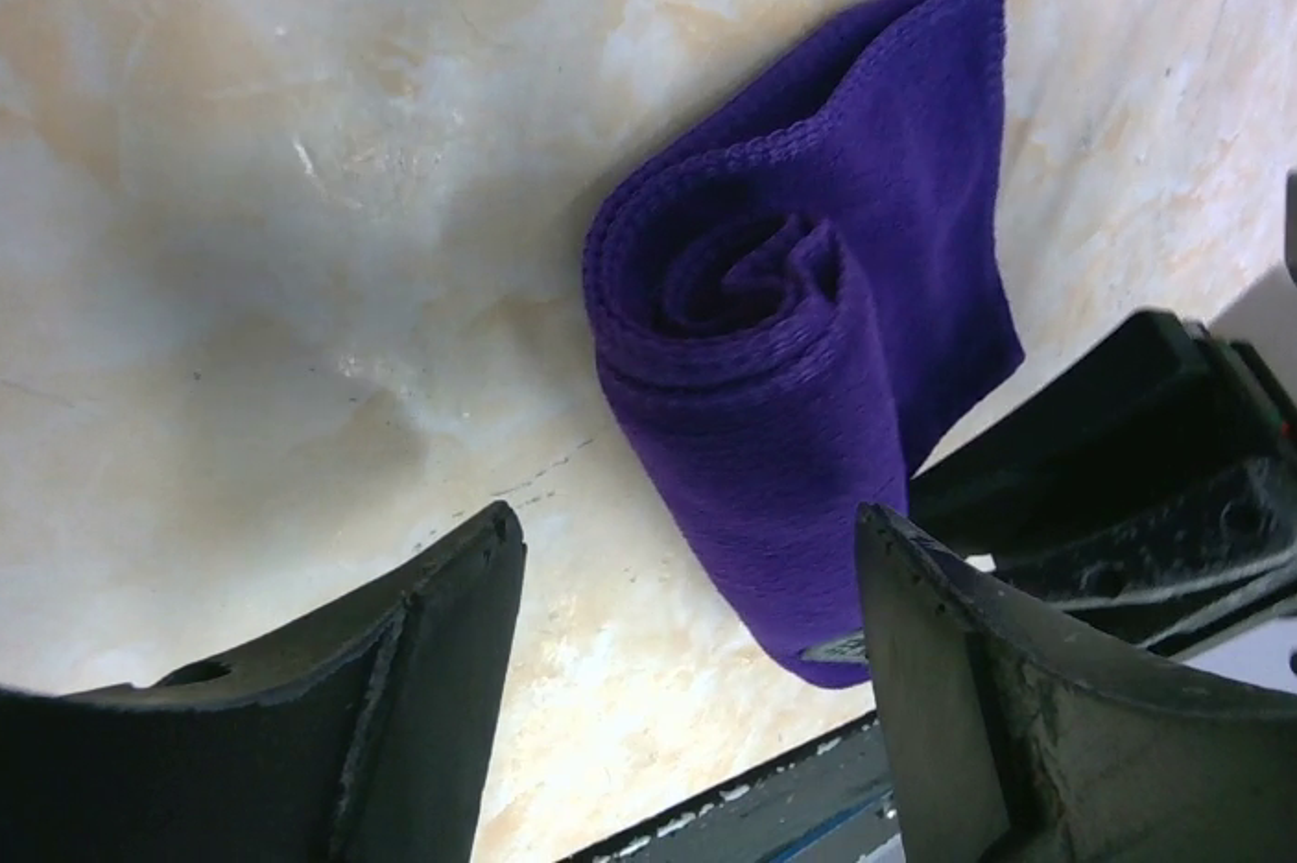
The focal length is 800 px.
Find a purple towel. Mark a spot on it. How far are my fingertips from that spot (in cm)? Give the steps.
Where the fingertips would meet: at (686, 524), depth ≈ 14.9 cm
Purple towel: at (801, 314), depth ≈ 12.5 cm
Ahead = object depth - fingertip depth = 12.5 - 14.9 = -2.4 cm
Right of the fingertips ≈ 1.8 cm
Down from the fingertips ≈ -3.6 cm
Total distance = √(ahead² + right² + down²) = √((-2.4)² + 1.8² + (-3.6)²) = 4.7 cm
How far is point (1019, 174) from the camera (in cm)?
26.9
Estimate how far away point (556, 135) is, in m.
0.15
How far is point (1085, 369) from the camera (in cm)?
21.2
